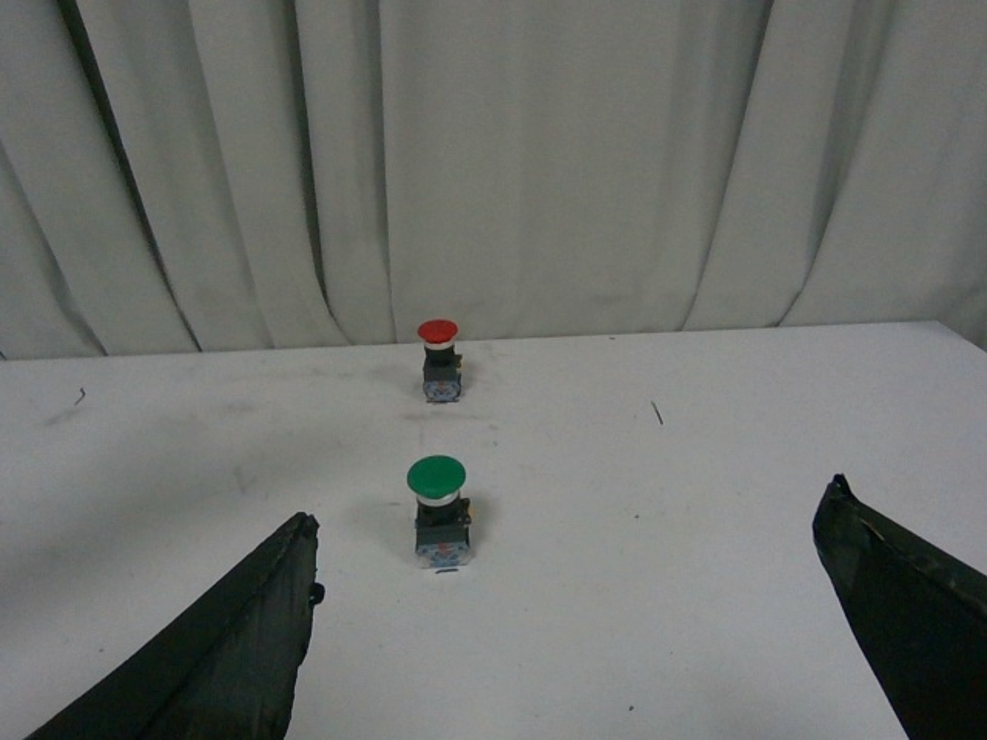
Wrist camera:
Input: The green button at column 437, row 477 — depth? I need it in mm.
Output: 391 mm, roughly.
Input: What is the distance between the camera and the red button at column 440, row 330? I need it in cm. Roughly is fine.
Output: Looks like 58 cm.
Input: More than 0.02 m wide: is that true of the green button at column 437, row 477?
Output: Yes.
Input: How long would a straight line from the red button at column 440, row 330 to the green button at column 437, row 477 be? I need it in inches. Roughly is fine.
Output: I get 9 in.
